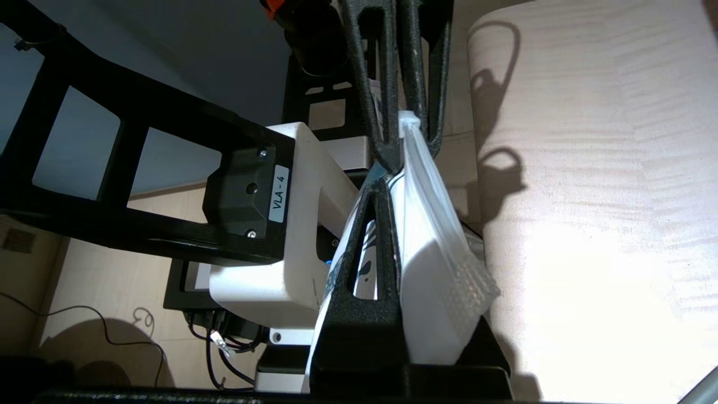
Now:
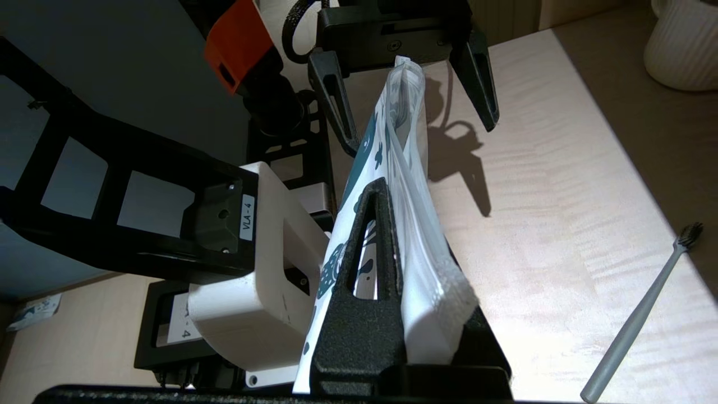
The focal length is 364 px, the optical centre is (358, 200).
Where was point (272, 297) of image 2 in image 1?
[301, 285]
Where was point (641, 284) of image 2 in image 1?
out of view
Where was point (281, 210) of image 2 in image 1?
[318, 178]
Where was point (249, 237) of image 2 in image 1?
[279, 218]
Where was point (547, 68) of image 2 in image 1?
[669, 22]
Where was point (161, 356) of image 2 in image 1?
[189, 301]
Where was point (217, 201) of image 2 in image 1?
[245, 171]
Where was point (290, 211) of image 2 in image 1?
[327, 177]
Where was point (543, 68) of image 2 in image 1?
[663, 22]
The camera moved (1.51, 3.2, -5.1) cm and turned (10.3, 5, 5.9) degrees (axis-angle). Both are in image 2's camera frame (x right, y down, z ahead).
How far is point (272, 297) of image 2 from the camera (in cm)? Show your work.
Same point in image 1: (301, 285)
Lens distortion: small
Without the rotation = (301, 285) rotated by (-10.3, -5, -5.9) degrees = (277, 368)
Disparity in y = 368 - 297 = 71 px
Pixels from centre = 368 - 200 = 168 px
Depth = (focal length * move down - pixels from centre * move ahead) / disparity = (364 * 3.2 - 168 * (-5.1)) / 71 = (1164.8 - (-856.8)) / 71 = 2021.6 / 71 = 28.5 cm
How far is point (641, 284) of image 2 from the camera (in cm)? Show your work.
Same point in image 1: out of view, so can't triangulate
Estimated depth ~ 30.1 cm
